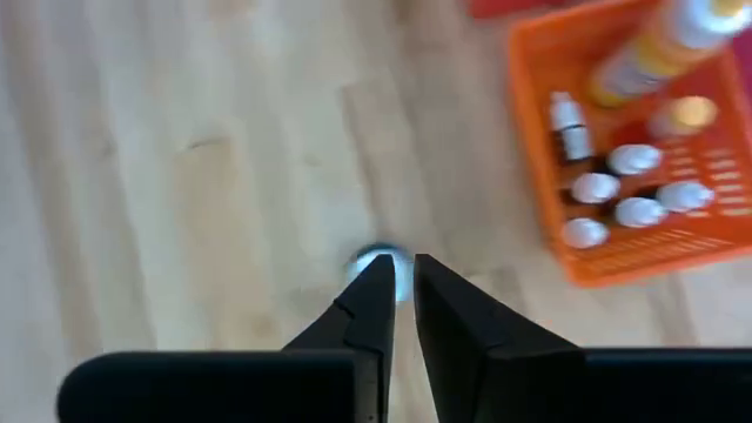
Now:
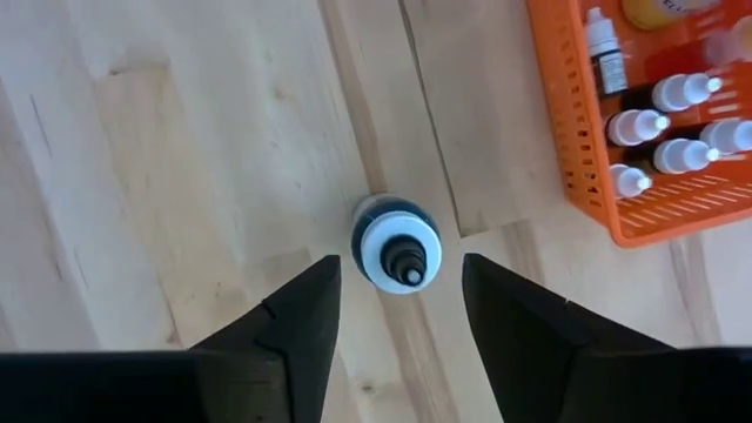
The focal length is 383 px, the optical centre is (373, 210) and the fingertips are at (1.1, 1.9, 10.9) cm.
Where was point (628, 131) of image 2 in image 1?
[585, 190]
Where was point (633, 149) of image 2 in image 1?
[599, 206]
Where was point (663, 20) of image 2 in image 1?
[620, 100]
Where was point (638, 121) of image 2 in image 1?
[592, 183]
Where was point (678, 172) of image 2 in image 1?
[637, 225]
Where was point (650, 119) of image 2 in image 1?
[600, 181]
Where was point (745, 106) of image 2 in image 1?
[699, 171]
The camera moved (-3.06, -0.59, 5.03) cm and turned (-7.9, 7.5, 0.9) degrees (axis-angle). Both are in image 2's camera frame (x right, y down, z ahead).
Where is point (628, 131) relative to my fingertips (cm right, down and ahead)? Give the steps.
Same point in image 1: (585, 190)
Lens distortion: small
With the camera's turn undone = (585, 190) rotated by (7.9, -7.5, -0.9) degrees = (526, 136)
Disparity in x = 526 - 628 = -102 px
Pixels from centre = 526 - 373 = 153 px
Depth = (focal length * move right - pixels from centre * move ahead) / disparity = (383 * (-3.06) - 153 * 5.03) / (-102) = (-1171.98 - 769.59) / (-102) = -1941.57 / (-102) = 19.0 cm
Right of the camera ≈ 12.8 cm
Down from the camera ≈ -4.0 cm
Offset = (right, down, depth) - fingertips = (12.8, -4.0, 19.0) - (1.1, 1.9, 10.9) = (11.7, -5.9, 8.1) cm
Between the fingers? no
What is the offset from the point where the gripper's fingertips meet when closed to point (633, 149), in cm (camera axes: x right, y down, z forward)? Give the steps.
Same point in image 1: (599, 206)
Lens distortion: small
With the camera's turn undone = (599, 206) rotated by (7.9, -7.5, -0.9) degrees = (537, 152)
Disparity in x = 537 - 633 = -96 px
Pixels from centre = 537 - 373 = 164 px
Depth = (focal length * move right - pixels from centre * move ahead) / disparity = (383 * (-3.06) - 164 * 5.03) / (-96) = (-1171.98 - 824.92) / (-96) = -1996.9 / (-96) = 20.8 cm
Right of the camera ≈ 14.4 cm
Down from the camera ≈ -3.3 cm
Offset = (right, down, depth) - fingertips = (14.4, -3.3, 20.8) - (1.1, 1.9, 10.9) = (13.3, -5.2, 9.9) cm
Between the fingers? no
